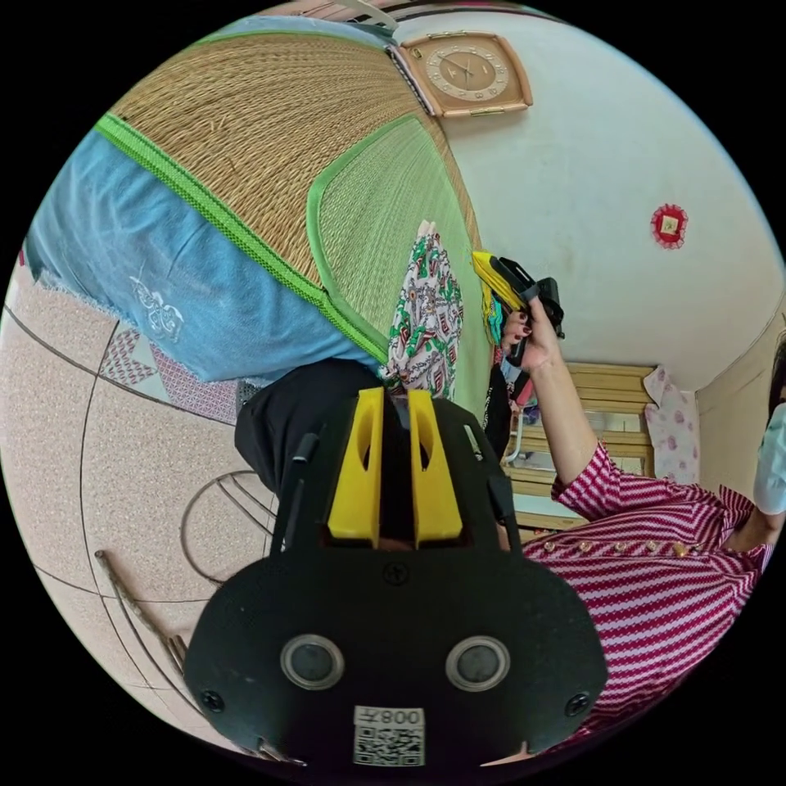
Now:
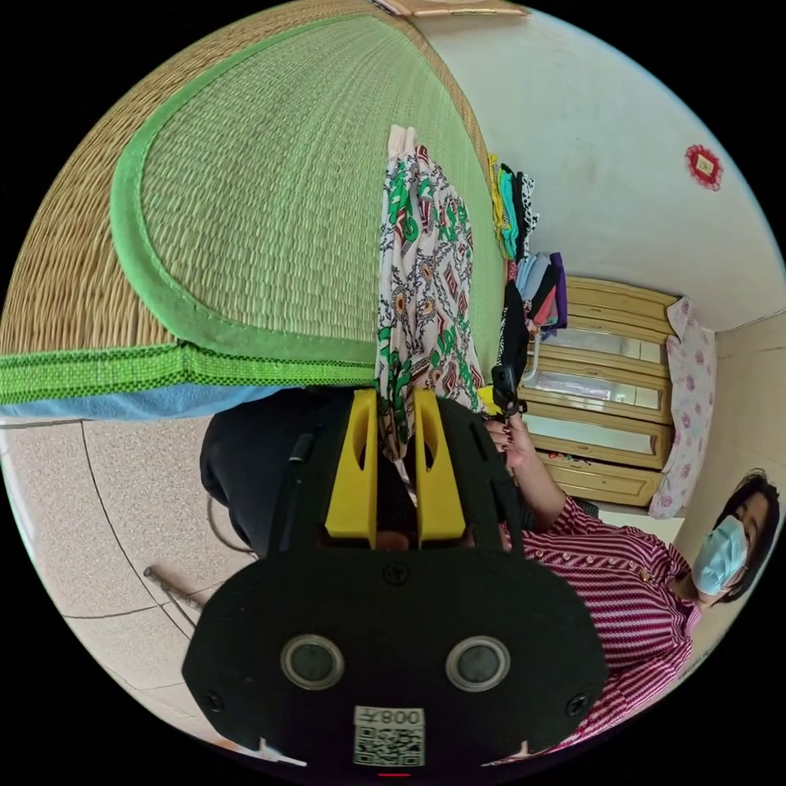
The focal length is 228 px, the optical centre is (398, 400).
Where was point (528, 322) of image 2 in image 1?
[511, 402]
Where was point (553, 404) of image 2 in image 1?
[537, 482]
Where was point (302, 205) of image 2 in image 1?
[373, 262]
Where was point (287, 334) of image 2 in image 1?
[360, 316]
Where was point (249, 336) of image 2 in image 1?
[346, 307]
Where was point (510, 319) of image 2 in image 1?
[494, 398]
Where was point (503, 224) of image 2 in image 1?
[489, 312]
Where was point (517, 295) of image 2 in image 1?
[501, 377]
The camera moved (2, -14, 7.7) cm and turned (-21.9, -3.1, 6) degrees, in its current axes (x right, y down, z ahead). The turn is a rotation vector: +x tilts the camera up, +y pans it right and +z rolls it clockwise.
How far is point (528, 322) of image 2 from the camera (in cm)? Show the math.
In image 1: (511, 402)
Lens distortion: too large to triangulate
Estimated depth: about 142.3 cm
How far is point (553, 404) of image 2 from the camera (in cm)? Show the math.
In image 1: (537, 482)
Lens distortion: too large to triangulate
Estimated depth: about 178.5 cm
